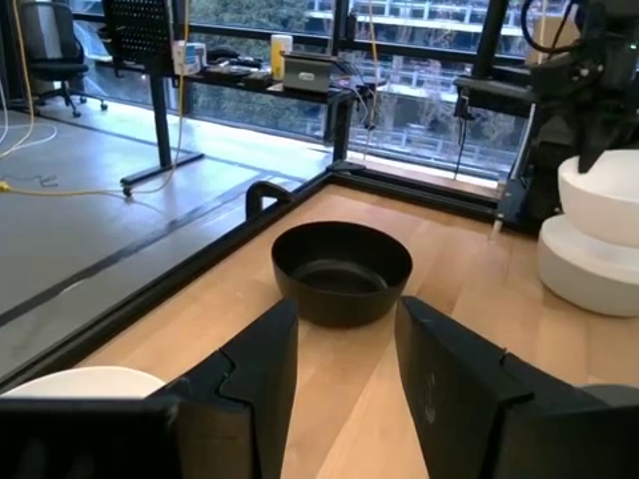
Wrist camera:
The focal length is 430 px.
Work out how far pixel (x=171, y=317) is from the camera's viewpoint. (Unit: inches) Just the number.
17.8
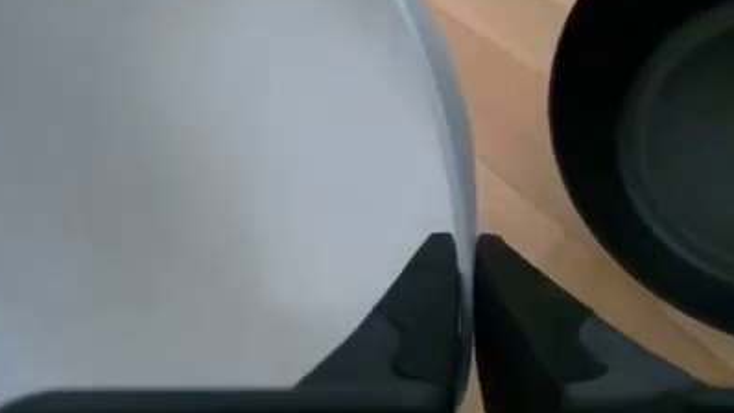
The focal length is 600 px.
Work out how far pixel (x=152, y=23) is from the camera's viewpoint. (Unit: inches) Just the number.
5.3
